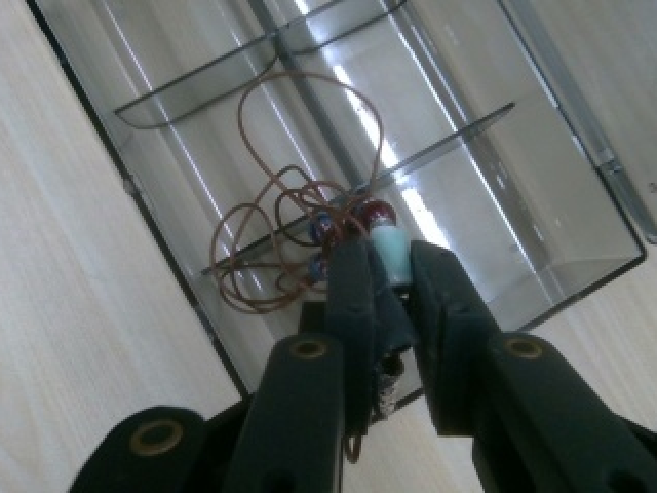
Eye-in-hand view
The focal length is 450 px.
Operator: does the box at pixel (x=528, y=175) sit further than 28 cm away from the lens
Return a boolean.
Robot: False
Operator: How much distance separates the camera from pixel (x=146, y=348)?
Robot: 16.6 cm
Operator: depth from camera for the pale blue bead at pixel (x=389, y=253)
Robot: 10.5 cm
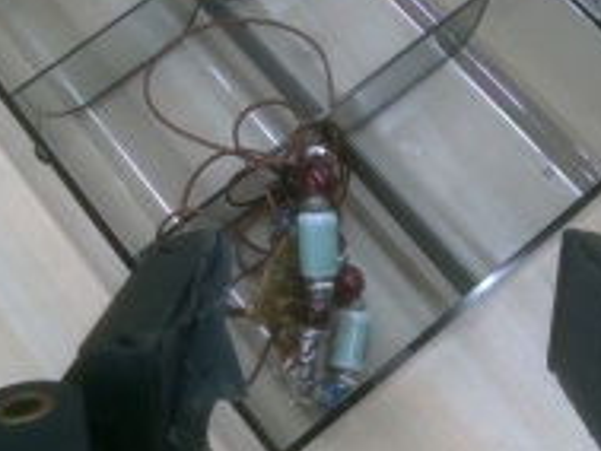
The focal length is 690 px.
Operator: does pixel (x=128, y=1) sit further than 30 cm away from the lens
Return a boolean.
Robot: False
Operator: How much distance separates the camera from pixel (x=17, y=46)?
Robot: 22.1 cm
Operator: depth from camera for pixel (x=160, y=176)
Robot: 20.6 cm
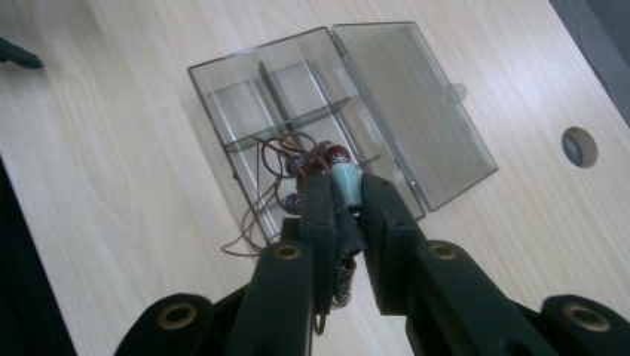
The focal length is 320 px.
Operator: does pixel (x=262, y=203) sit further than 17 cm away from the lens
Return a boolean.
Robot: True
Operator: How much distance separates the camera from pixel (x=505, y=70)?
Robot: 36.1 cm
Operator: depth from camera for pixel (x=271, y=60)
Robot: 30.8 cm
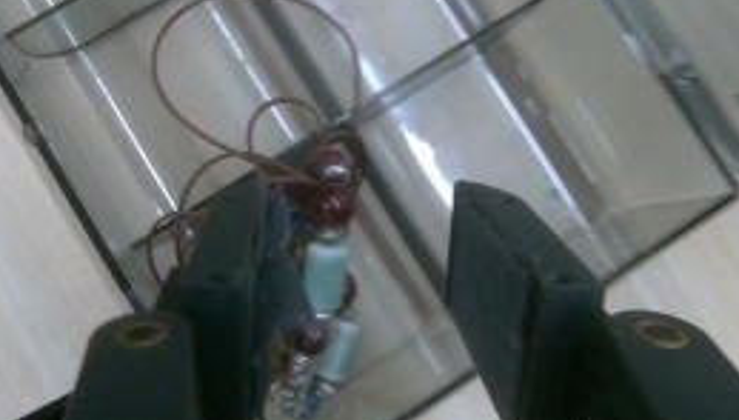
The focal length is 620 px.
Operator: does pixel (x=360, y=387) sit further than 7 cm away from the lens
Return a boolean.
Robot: True
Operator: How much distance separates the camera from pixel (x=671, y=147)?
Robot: 18.9 cm
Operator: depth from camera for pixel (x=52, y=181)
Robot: 16.0 cm
